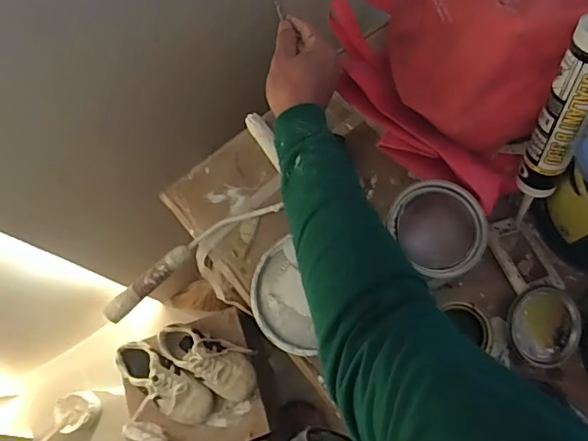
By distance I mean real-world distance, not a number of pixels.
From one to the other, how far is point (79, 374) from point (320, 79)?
126.3 cm

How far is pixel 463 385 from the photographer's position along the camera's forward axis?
0.282 metres

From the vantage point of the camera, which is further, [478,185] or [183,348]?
[183,348]

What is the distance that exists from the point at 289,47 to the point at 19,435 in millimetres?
1361

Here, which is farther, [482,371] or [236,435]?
[236,435]

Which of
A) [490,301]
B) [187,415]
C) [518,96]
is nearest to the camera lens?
[518,96]

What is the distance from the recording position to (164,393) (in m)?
1.147

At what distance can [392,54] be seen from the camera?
567mm

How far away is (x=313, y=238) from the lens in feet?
1.484

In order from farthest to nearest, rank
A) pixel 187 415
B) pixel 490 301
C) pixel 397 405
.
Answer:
pixel 187 415 → pixel 490 301 → pixel 397 405

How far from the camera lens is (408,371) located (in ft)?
1.000

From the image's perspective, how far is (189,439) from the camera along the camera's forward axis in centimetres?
117.0

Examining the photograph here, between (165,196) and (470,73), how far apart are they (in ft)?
1.361

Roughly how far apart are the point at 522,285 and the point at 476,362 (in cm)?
28.8

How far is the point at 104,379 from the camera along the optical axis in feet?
4.766

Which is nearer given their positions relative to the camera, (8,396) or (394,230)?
(394,230)

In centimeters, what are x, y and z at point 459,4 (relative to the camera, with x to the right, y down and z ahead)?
(17.8, -23.4, 48.2)

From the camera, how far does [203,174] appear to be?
65.7 cm

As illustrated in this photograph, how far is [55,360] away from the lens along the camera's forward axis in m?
1.416

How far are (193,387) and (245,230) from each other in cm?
67.2

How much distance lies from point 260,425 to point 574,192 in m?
0.921

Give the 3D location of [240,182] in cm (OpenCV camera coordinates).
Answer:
(-7.1, -5.3, 65.4)

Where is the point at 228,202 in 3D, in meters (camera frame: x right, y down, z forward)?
(-0.085, -0.026, 0.648)
